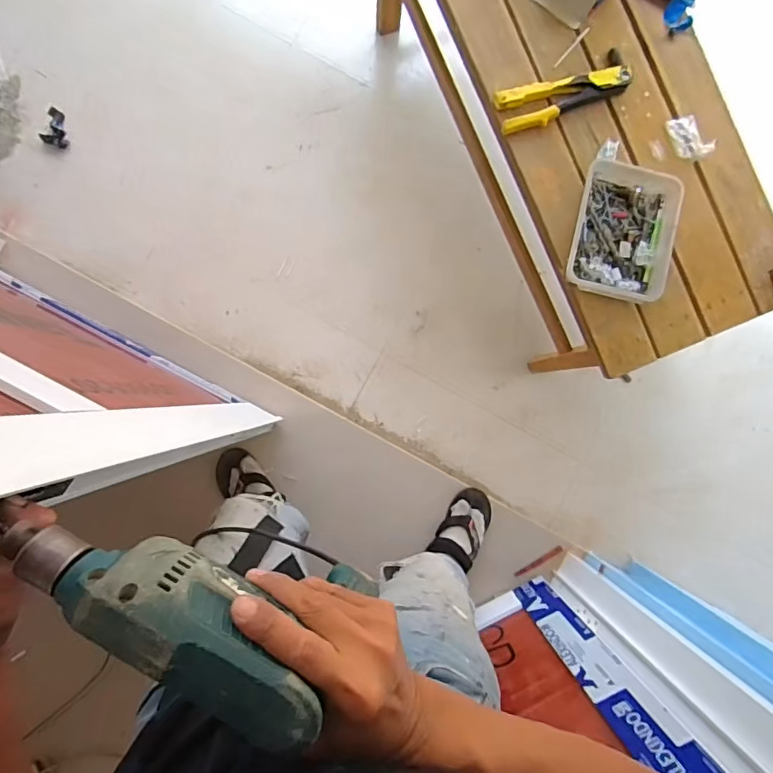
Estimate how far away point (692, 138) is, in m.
0.887
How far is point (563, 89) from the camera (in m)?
0.880
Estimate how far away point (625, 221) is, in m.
0.860
